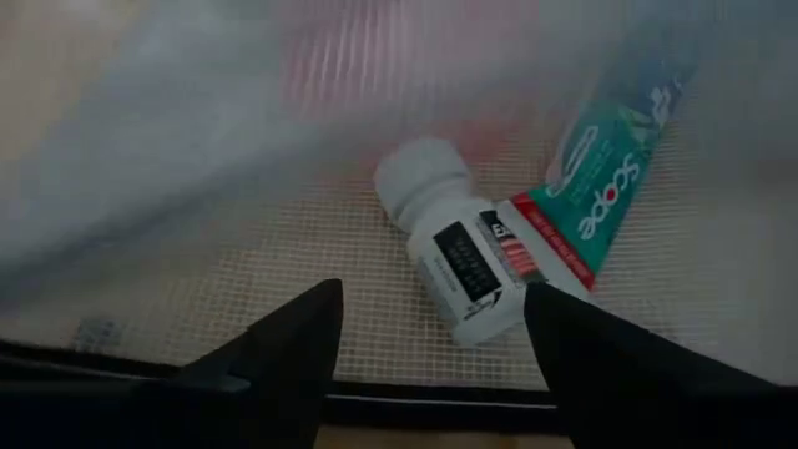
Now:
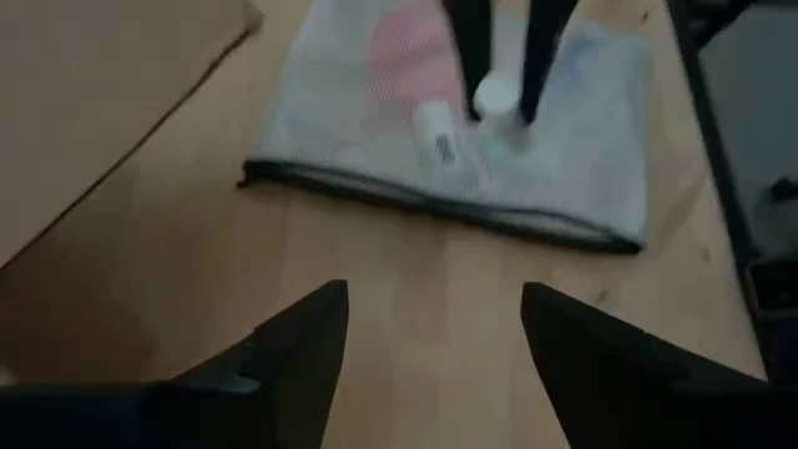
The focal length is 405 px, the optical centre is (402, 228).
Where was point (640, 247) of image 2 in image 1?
out of view
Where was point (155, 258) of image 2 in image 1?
out of view
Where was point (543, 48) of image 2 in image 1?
moved
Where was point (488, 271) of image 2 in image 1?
out of view
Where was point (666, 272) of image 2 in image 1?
out of view
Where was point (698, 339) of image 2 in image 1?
out of view
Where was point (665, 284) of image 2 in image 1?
out of view
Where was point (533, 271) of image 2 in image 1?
out of view
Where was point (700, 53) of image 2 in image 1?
out of view
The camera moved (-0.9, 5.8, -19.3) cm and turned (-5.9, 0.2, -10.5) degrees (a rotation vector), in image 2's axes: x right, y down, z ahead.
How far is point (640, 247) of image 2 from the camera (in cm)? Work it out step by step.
Same point in image 1: out of view, so can't triangulate
Depth ≈ 34.2 cm
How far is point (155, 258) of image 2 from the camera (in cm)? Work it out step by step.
Same point in image 1: out of view, so can't triangulate
Depth ≈ 30.6 cm
